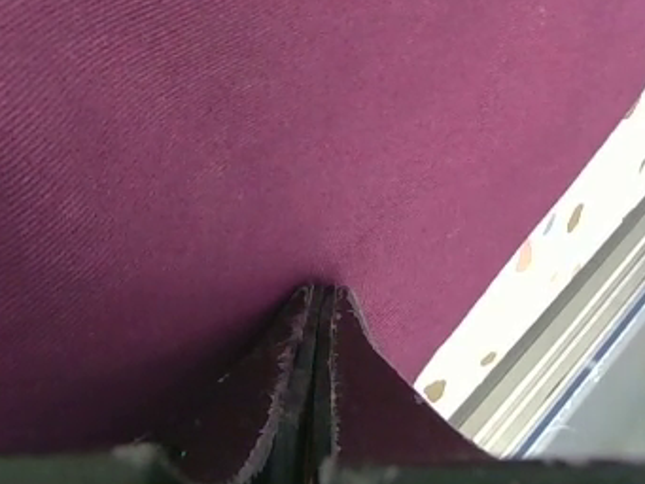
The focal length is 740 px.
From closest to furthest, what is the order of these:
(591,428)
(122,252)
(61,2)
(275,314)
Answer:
(61,2) → (122,252) → (275,314) → (591,428)

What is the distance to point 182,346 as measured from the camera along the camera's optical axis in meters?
0.124

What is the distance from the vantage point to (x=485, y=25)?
0.133m

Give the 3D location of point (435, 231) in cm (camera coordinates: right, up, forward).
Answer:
(2.5, 0.2, 16.5)

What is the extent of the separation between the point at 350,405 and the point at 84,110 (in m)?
0.047

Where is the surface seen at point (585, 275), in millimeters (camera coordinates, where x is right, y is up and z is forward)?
(137, -17, 380)

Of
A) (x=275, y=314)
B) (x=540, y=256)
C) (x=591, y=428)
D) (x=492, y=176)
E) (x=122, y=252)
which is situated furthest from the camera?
(x=591, y=428)

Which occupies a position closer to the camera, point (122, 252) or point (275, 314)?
point (122, 252)

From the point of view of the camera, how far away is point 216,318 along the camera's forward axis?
0.126m

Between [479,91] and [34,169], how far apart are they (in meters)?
0.088

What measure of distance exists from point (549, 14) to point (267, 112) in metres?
0.072

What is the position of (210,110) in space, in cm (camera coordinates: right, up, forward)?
(-1.5, 1.8, 10.1)

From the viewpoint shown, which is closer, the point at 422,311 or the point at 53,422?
the point at 53,422

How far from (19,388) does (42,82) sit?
4.5cm

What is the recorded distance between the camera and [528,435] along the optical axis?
423 millimetres

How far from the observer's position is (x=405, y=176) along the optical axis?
5.59 inches

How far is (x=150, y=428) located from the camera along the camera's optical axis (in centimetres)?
13.0

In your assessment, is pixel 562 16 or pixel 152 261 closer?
pixel 152 261

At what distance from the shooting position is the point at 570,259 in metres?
0.353

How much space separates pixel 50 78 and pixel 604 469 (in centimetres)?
7.1

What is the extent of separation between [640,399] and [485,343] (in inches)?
13.04

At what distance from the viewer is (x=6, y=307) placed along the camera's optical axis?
0.096 meters

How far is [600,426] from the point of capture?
1.737ft
